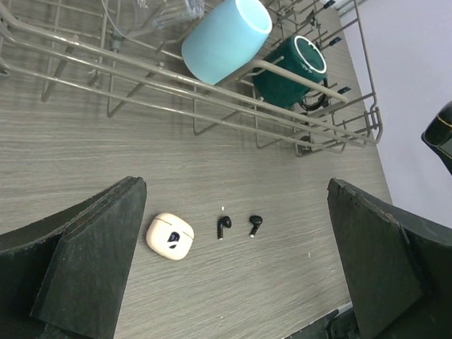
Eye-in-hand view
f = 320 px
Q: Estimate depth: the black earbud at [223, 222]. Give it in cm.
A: I'd say 41.6 cm.
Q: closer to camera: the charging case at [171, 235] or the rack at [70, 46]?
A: The rack, by the look of it.
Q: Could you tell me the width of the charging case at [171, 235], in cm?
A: It's about 5.1 cm across.
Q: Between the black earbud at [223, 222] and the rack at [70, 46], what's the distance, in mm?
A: I get 283 mm.
